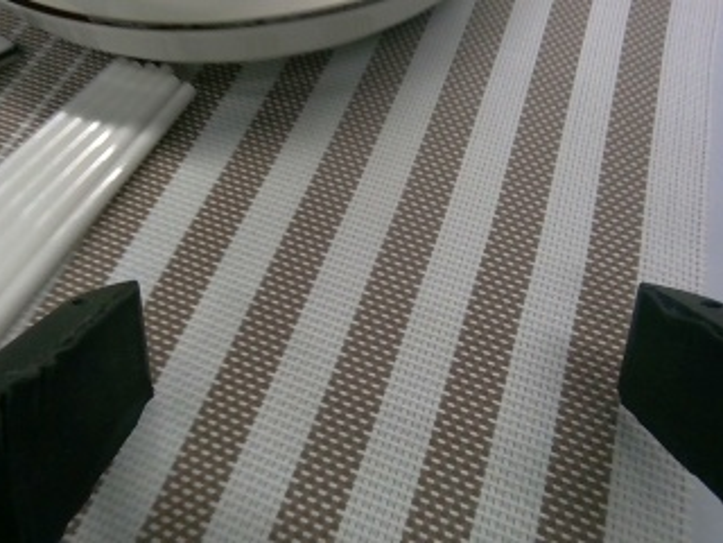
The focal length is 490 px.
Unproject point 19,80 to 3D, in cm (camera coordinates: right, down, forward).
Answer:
(-9.9, -5.5, 13.7)

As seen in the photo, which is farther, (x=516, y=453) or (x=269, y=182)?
(x=269, y=182)

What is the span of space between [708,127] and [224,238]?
0.428 feet

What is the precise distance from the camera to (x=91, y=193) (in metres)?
0.116

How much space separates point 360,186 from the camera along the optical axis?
123 millimetres

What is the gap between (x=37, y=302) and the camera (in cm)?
10.7

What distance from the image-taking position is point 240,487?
9.2 centimetres

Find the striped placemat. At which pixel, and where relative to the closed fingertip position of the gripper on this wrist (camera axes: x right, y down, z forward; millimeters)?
(403, 295), offset (6, -1, -2)

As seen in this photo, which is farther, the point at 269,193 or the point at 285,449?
the point at 269,193

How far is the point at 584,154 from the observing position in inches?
5.10

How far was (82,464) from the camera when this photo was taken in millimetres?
66

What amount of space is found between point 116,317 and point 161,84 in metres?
0.082

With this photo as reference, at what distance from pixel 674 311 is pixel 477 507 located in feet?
0.159

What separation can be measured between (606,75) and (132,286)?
13.7 centimetres

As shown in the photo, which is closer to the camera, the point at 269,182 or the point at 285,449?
the point at 285,449

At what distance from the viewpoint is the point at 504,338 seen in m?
0.107

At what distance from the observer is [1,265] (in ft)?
0.349

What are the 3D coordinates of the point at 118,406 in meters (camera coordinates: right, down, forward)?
(-0.038, 0.021, 0.074)
